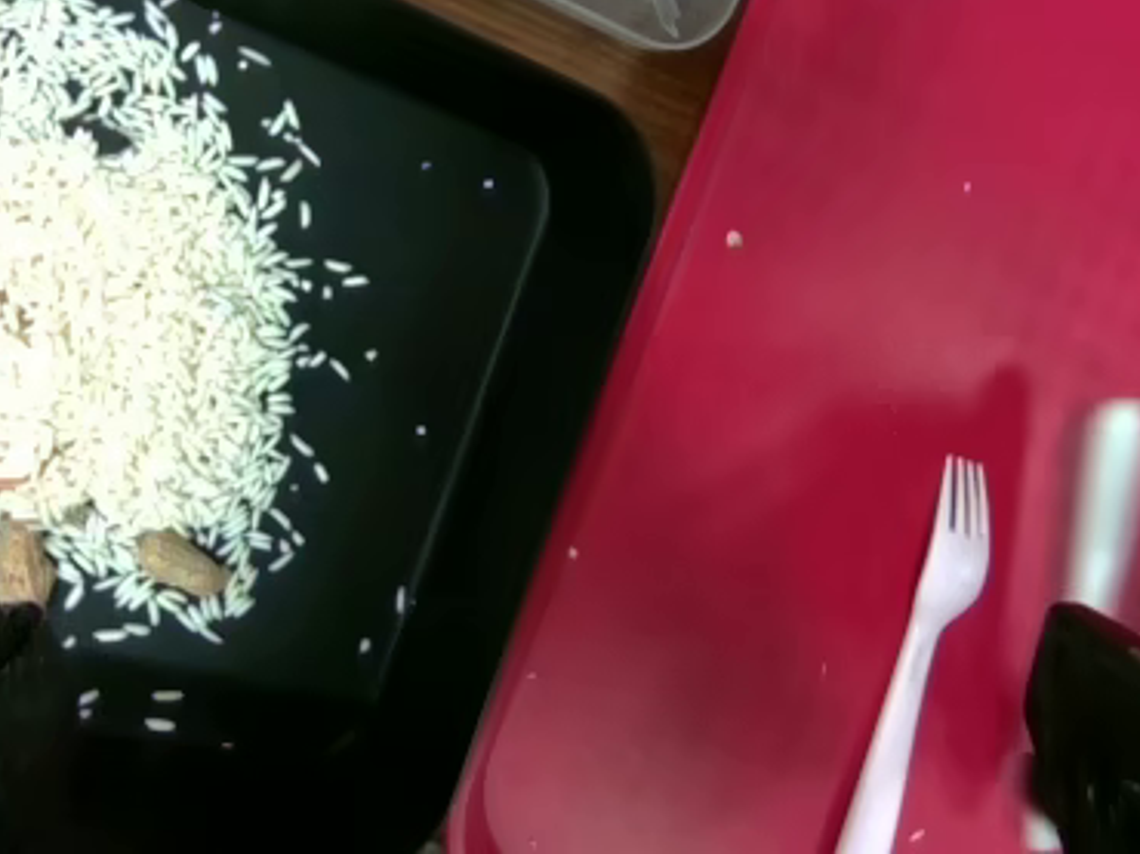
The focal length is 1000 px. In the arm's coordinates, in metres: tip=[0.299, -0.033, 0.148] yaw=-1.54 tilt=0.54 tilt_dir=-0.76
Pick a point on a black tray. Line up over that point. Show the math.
Black tray: at (506, 257)
Where the gripper would land: (296, 388)
Error right in the picture ≈ 0.053 m
Error up in the picture ≈ 0.030 m
Picture right, in the arm's axes = (cos(yaw), sin(yaw)) = (cos(-1.54), sin(-1.54)) = (0.031, -1.000)
Picture up, in the arm's axes = (-sin(yaw), cos(yaw)) = (1.000, 0.031)
Move = error right * picture right + error up * picture up = 0.053 * (0.031, -1.000) + 0.030 * (1.000, 0.031) = (0.032, -0.052) m
Target = tip + move = (0.299, -0.033) + (0.032, -0.052) = (0.331, -0.085) m
Distance to move = sqrt(0.032^2 + (-0.052)^2) = 0.061 m
Already lined up (within 0.02 m)? 0.061 >= 0.02, so no
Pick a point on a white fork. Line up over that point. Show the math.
White fork: at (959, 547)
Where the gripper would land: (296, 388)
Error right in the picture ≈ 0.211 m
Error up in the picture ≈ -0.067 m
Picture right, in the arm's axes = (cos(yaw), sin(yaw)) = (cos(-1.54), sin(-1.54)) = (0.031, -1.000)
Picture up, in the arm's axes = (-sin(yaw), cos(yaw)) = (1.000, 0.031)
Move = error right * picture right + error up * picture up = 0.211 * (0.031, -1.000) + (-0.067) * (1.000, 0.031) = (-0.060, -0.213) m
Target = tip + move = (0.299, -0.033) + (-0.060, -0.213) = (0.239, -0.246) m
Distance to move = sqrt((-0.060)^2 + (-0.213)^2) = 0.221 m
Already lined up (within 0.02 m)? 0.221 >= 0.02, so no
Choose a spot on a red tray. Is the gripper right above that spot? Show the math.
Red tray: at (1039, 189)
Where the gripper would land: (296, 388)
Error right in the picture ≈ 0.242 m
Error up in the picture ≈ 0.051 m
Picture right, in the arm's axes = (cos(yaw), sin(yaw)) = (cos(-1.54), sin(-1.54)) = (0.031, -1.000)
Picture up, in the arm's axes = (-sin(yaw), cos(yaw)) = (1.000, 0.031)
Move = error right * picture right + error up * picture up = 0.242 * (0.031, -1.000) + 0.051 * (1.000, 0.031) = (0.059, -0.240) m
Target = tip + move = (0.299, -0.033) + (0.059, -0.240) = (0.358, -0.273) m
Distance to move = sqrt(0.059^2 + (-0.240)^2) = 0.247 m
Lined up (within 0.02 m)? 0.247 >= 0.02, so no
